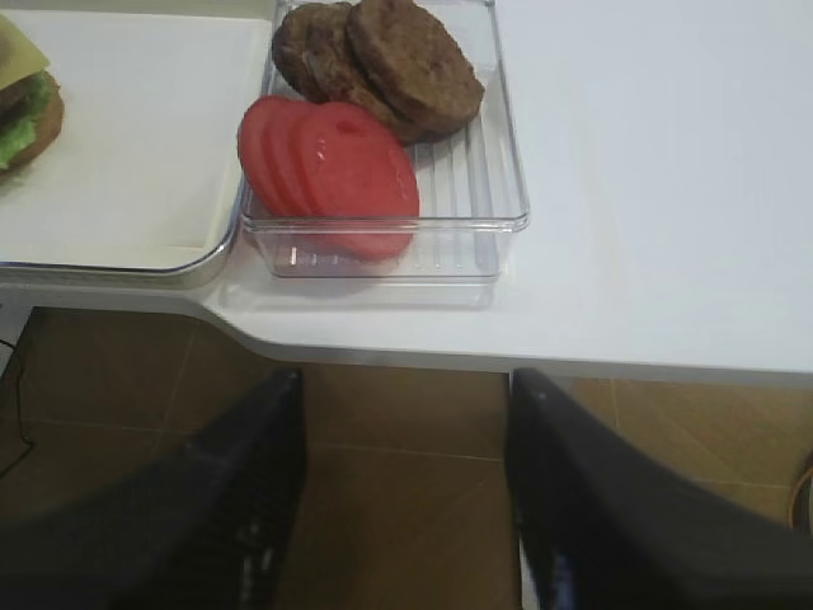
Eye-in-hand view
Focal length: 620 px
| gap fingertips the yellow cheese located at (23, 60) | 13.0 in |
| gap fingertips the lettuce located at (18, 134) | 12.7 in |
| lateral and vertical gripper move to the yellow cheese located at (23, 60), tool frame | 8.1 in left, 2.3 in up |
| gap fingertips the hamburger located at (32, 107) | 13.2 in |
